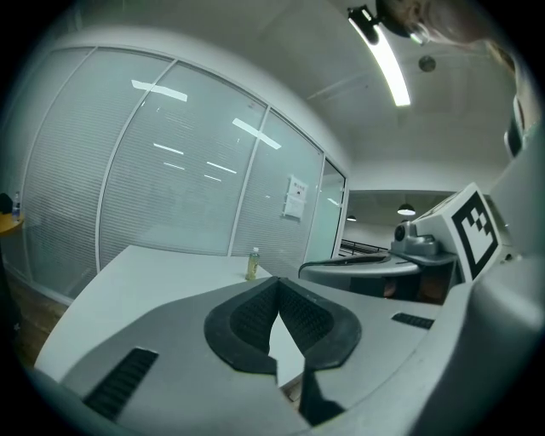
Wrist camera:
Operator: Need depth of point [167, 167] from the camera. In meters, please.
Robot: 0.74
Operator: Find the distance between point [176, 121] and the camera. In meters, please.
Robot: 0.71
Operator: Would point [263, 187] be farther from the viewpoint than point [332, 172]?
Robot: no
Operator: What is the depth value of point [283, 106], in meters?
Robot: 1.28
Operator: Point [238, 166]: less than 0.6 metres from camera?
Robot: no
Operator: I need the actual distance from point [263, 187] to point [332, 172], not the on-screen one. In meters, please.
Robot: 1.49
